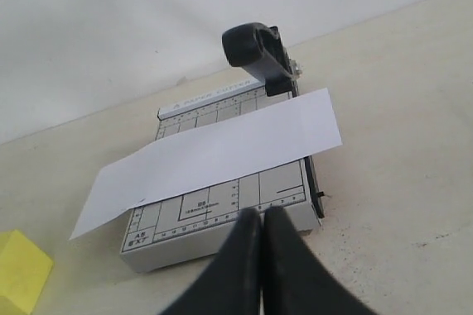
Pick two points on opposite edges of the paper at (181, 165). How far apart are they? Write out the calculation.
Physical size ≈ 27.9 cm
Edges: (88, 198), (333, 113)
Size in pixels = √((333 − 88)² + (198 − 113)²) = 259 px
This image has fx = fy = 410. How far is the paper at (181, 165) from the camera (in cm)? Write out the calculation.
Depth = focal length × physical size ÷ size in pixels = 410 × 27.9 ÷ 259 = 44.2 cm
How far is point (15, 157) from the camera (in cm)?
67.9
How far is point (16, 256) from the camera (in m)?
0.395
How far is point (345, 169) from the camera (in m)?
0.394
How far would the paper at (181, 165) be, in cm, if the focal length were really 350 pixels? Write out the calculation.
Depth = focal length × physical size ÷ size in pixels = 350 × 27.9 ÷ 259 = 37.7 cm
